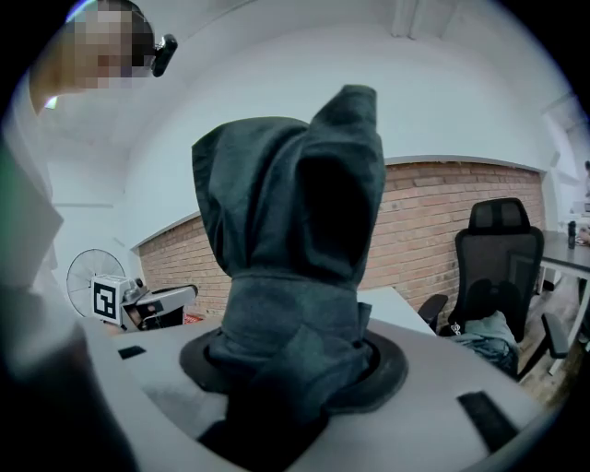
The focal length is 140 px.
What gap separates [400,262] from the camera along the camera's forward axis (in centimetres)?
67.4

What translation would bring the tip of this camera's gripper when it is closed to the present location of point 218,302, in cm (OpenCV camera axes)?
(-62.9, 47.8, 91.7)

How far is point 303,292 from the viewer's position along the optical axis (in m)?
0.056

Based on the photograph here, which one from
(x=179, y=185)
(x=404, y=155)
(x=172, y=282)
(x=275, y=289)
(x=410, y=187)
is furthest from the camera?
(x=172, y=282)

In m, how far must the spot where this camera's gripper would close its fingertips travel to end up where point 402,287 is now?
0.884

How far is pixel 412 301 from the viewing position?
65.9cm

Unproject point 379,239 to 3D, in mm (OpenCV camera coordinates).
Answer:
(466, -1, 700)

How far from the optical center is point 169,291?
0.180m

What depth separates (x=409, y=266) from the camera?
25.97 inches

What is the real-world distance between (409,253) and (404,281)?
0.165m

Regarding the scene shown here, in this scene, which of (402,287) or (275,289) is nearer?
(275,289)

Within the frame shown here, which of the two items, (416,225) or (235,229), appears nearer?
(235,229)

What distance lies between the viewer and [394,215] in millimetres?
670

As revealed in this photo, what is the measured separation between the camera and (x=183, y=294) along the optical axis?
196mm

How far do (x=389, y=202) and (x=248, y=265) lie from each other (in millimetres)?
846

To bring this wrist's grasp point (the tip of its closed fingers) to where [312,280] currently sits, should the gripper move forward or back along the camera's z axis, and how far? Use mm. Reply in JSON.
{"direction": "back", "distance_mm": 49}

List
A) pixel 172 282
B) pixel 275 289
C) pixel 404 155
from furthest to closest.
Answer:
pixel 172 282, pixel 404 155, pixel 275 289

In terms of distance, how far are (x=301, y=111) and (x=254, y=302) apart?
0.953 meters

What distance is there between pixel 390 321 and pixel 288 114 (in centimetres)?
113.6

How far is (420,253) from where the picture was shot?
25.10 inches

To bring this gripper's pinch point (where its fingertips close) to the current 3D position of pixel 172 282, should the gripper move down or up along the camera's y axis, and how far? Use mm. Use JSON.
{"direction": "down", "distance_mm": 416}

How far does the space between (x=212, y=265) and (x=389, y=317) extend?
3.881 ft

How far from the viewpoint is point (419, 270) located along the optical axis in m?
0.643

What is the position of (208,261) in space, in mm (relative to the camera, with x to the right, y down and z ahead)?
(-698, 178, 1018)

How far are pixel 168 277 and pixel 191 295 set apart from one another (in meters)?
1.621

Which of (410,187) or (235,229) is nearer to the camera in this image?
(235,229)

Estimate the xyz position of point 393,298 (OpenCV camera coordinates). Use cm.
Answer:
(48.7, 29.1, 57.6)
